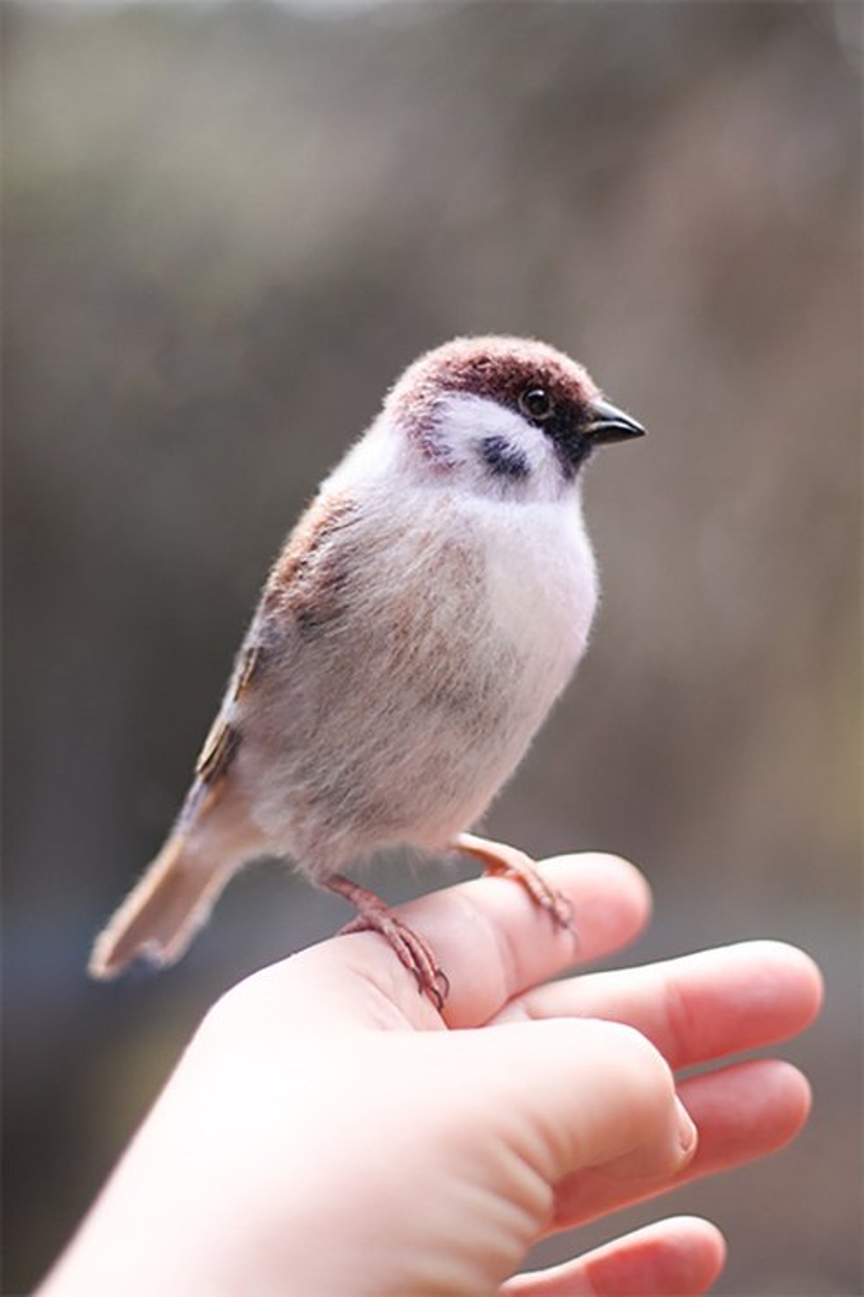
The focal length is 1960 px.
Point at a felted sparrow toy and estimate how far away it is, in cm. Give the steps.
Location: (396, 648)
Edges: (173, 959), (567, 358)
Apparent size = √((567 − 173)² + (959 − 358)²) = 719 px
Physical size ≈ 11.5 cm
Distance from the camera = focal length × physical size ÷ apparent size = 1960 × 11.5 ÷ 719 = 31.3 cm
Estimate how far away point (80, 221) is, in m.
0.41
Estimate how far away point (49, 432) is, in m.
0.41
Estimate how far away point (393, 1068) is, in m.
0.27
